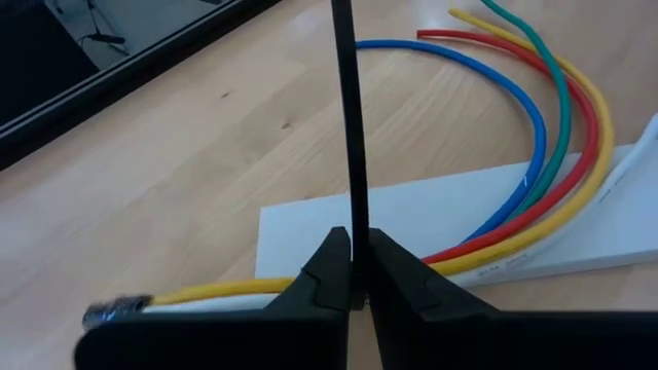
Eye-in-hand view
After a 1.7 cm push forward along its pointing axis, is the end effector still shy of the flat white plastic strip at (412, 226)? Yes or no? yes
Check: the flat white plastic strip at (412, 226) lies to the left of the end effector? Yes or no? no
